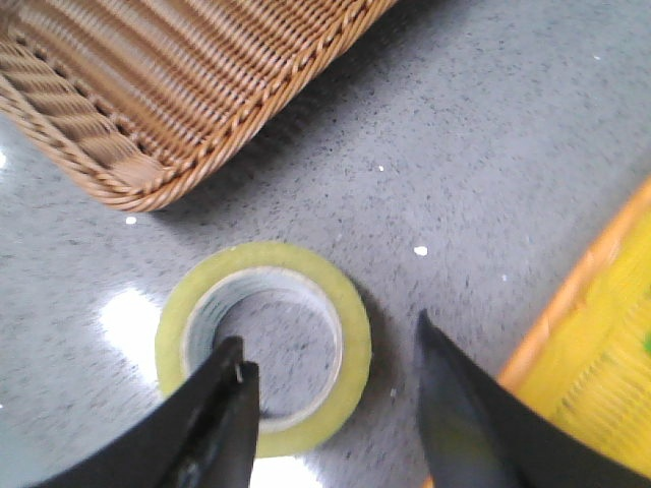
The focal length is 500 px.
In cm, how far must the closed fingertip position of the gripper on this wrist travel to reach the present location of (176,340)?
16.0

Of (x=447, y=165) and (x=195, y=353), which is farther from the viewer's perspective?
(x=447, y=165)

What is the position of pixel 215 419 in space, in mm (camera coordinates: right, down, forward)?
(-17, 31, 82)

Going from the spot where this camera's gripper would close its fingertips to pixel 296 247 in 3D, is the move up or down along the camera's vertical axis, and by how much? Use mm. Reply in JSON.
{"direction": "up", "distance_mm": 24}

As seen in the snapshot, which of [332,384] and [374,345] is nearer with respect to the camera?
[332,384]

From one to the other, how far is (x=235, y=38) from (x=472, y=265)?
219 millimetres

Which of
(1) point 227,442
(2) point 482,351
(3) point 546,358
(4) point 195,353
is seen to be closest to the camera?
(1) point 227,442

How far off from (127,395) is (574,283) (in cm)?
25.0

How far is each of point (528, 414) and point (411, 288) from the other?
0.231 m

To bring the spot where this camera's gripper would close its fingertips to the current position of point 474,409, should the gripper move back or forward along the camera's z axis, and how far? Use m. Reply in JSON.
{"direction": "back", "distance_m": 0.038}

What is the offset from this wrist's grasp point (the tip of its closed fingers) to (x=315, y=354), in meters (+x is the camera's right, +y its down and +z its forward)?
(-0.007, 0.041, 0.182)

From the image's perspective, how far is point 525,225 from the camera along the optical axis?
0.317m

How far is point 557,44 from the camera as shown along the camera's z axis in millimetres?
354

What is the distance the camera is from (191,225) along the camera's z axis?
0.322 metres

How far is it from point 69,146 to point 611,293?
0.961 feet

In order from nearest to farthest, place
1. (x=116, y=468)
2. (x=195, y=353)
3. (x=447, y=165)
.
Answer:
(x=116, y=468) → (x=195, y=353) → (x=447, y=165)

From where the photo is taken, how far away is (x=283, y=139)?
33.7cm

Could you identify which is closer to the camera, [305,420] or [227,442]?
[227,442]

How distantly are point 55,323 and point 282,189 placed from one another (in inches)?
6.31

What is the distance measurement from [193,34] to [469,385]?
328mm

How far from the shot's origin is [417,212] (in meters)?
0.321

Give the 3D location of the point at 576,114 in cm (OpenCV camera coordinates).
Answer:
(17.0, -7.9, 33.8)

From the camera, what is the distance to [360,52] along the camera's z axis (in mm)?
353

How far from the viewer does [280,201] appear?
325mm

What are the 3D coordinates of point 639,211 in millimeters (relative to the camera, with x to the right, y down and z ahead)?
(159, -10, 254)

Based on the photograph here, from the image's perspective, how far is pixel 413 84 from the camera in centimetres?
34.6

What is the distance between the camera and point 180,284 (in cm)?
26.3
